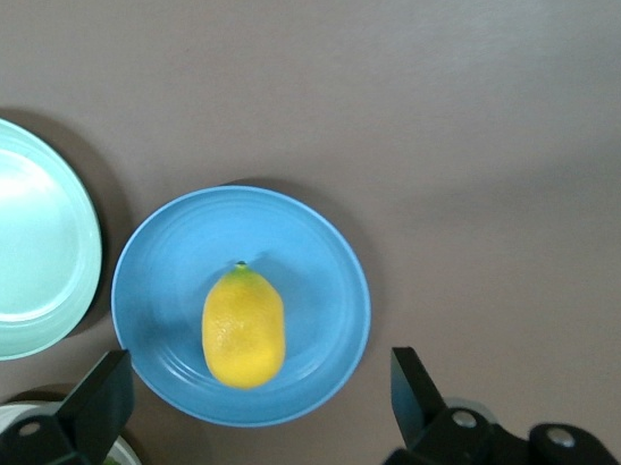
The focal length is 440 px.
Relative to the blue plate located at (215, 227), is steering to the left a move toward or away from it?
Toward
If the camera pans right, will the blue plate located at (215, 227) drift toward the middle of the frame?
No
